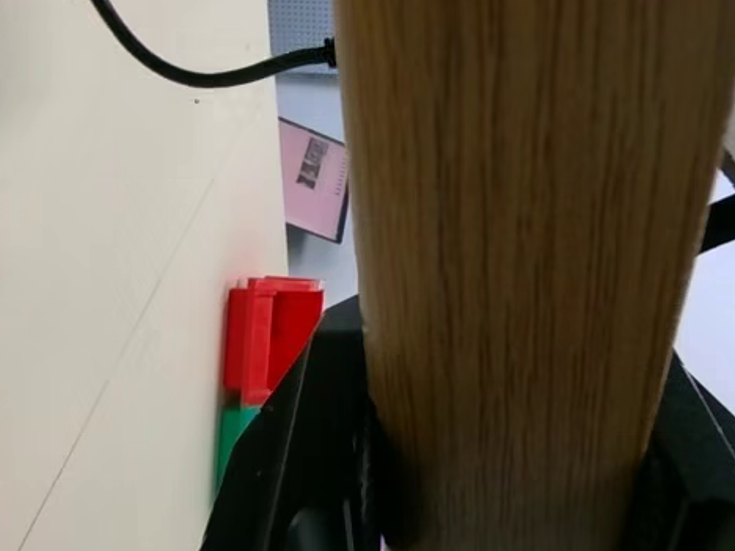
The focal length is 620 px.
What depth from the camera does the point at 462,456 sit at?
0.213 ft

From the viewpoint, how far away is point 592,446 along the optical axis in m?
0.062

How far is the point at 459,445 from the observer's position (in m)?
0.064

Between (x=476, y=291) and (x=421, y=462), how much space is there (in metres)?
0.022

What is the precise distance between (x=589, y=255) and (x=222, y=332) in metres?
0.556

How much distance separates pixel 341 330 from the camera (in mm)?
78

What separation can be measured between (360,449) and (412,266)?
0.020 m

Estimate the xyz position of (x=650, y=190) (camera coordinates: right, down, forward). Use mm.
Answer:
(25, -7, 52)

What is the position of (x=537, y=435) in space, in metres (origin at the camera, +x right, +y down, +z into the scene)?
(0.017, 0.016, 0.062)

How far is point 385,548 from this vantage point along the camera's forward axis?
0.249ft

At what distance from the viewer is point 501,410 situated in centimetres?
6.1

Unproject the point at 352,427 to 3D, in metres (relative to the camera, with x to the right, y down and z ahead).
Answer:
(-0.001, 0.015, 0.064)

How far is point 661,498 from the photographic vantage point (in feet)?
0.199

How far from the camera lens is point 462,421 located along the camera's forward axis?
0.062m

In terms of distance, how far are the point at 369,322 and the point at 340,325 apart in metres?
0.017

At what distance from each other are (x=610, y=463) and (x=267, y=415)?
3.6 cm

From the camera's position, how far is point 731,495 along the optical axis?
0.056 m

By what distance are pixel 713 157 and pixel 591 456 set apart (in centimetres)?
3.2
